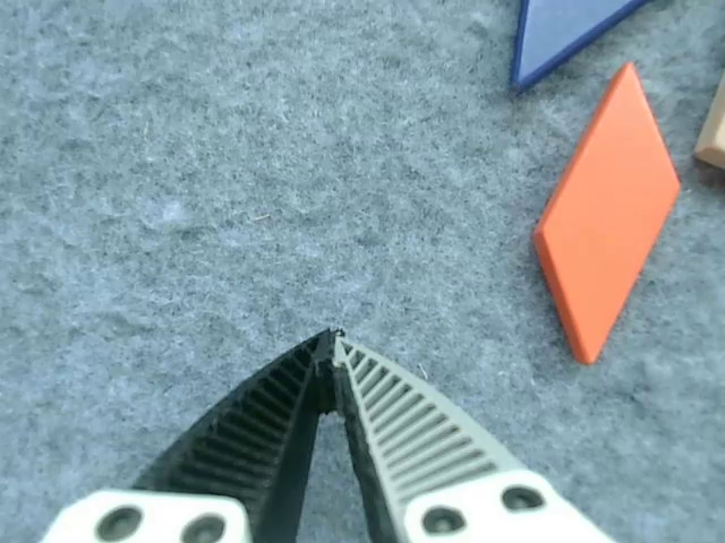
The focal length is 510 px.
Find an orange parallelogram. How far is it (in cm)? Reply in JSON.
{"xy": [608, 216], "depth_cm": 12.2}
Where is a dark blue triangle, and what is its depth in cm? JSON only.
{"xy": [563, 27], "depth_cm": 12.7}
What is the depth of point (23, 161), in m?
0.142
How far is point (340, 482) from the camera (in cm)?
12.9
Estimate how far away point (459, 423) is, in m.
0.091
